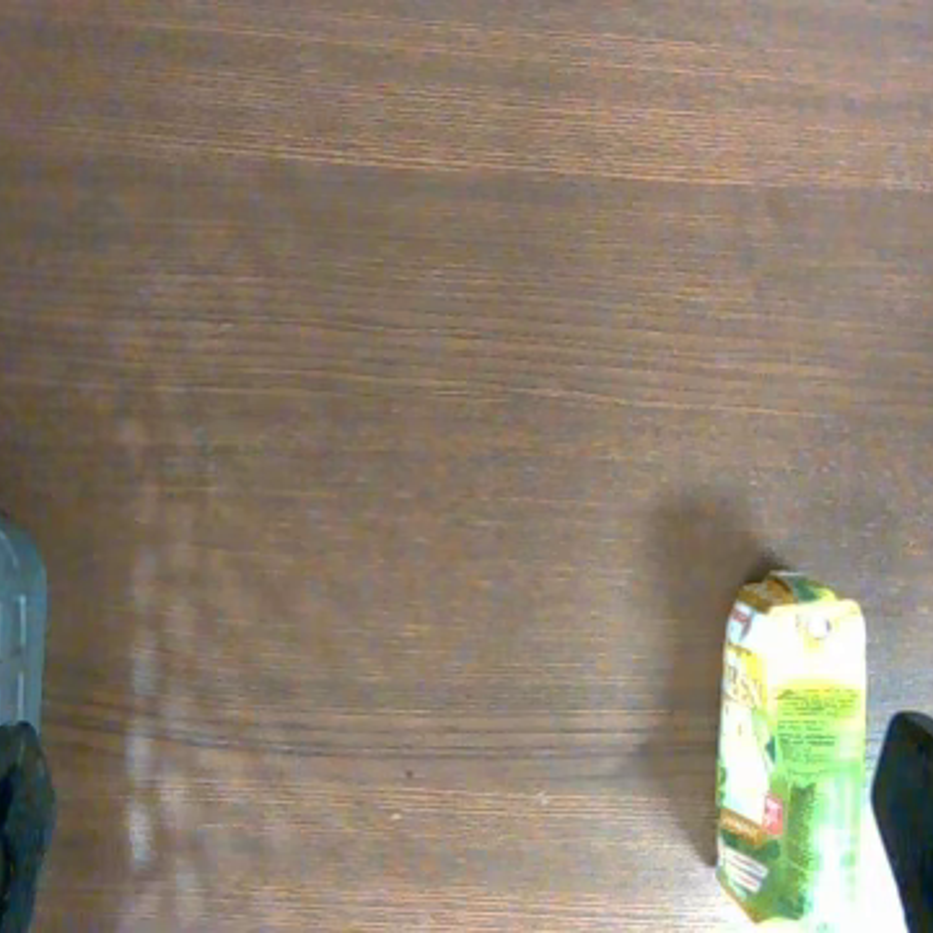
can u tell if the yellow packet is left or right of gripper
right
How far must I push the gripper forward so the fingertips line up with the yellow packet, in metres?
about 0.185 m
